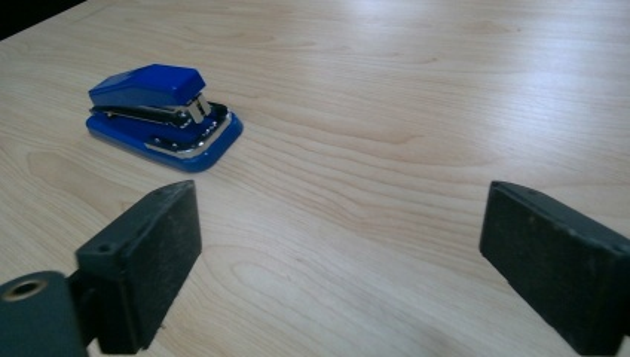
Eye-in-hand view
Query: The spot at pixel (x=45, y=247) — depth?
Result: approx. 19.8 cm
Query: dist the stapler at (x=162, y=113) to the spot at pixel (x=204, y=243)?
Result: approx. 10.1 cm
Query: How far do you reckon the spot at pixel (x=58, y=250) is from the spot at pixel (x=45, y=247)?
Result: approx. 1.1 cm
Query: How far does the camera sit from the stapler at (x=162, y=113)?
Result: approx. 22.4 cm
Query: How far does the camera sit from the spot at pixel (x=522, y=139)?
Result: approx. 19.8 cm
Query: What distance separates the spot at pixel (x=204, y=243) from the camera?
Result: approx. 18.3 cm
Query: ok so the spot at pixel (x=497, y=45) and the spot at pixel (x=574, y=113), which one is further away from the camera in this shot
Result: the spot at pixel (x=497, y=45)
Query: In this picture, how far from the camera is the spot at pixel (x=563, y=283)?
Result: approx. 6.8 cm
